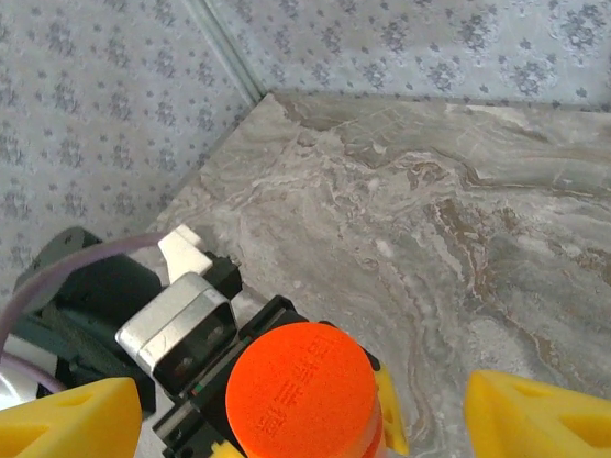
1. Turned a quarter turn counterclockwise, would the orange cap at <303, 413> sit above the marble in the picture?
No.
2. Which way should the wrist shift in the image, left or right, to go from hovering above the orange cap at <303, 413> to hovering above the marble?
Right.
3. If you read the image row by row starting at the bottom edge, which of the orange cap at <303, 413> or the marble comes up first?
The orange cap.
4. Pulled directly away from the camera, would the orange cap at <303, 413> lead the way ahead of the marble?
No.
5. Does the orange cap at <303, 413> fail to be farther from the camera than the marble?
Yes.
